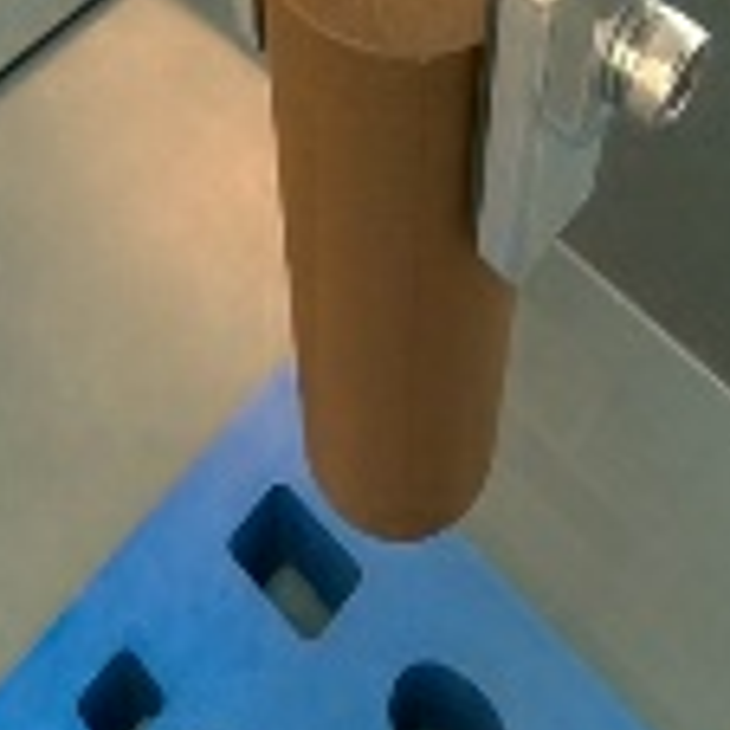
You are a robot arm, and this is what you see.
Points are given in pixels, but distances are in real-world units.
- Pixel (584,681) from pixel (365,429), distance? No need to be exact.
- 20 centimeters.
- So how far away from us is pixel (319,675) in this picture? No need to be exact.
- 34 centimeters.
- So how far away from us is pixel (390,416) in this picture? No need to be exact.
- 17 centimeters.
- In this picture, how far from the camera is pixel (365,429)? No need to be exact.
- 17 centimeters.
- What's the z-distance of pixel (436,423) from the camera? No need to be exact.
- 17 centimeters.
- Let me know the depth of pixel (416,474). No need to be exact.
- 18 centimeters.
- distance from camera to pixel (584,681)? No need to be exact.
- 34 centimeters.
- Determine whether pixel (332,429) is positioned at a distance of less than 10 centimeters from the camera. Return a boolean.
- False
